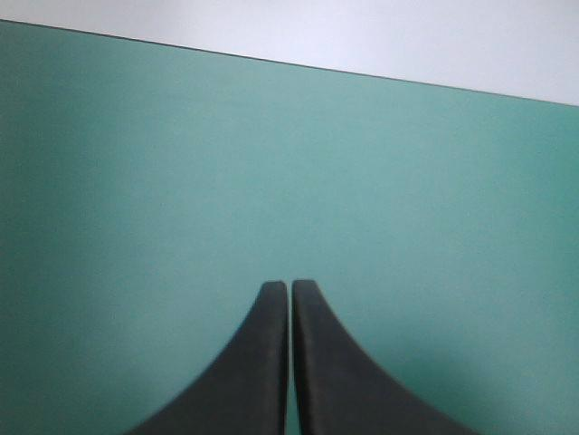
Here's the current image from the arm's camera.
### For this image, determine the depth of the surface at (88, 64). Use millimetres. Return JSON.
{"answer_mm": 361}

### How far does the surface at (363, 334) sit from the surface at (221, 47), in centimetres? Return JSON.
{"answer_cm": 27.7}

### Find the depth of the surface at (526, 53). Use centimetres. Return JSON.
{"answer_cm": 52.7}

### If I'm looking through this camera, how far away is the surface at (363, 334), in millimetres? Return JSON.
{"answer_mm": 332}

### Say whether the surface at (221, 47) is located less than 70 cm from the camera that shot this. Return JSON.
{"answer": true}

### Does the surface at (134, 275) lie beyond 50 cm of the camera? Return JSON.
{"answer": false}

